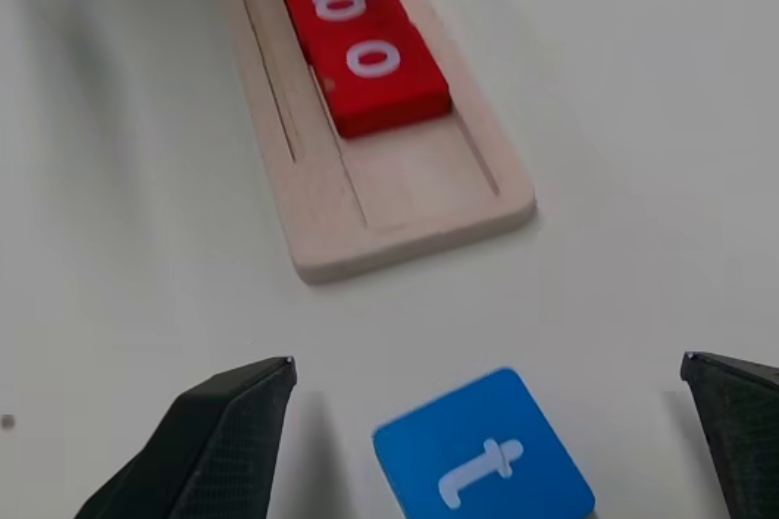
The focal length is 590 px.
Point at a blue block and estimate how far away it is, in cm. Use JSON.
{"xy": [488, 485], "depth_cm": 10.6}
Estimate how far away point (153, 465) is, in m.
0.064
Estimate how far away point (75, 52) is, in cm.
17.5
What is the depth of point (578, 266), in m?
0.144
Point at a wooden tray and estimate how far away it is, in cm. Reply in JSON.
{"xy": [393, 196], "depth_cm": 15.0}
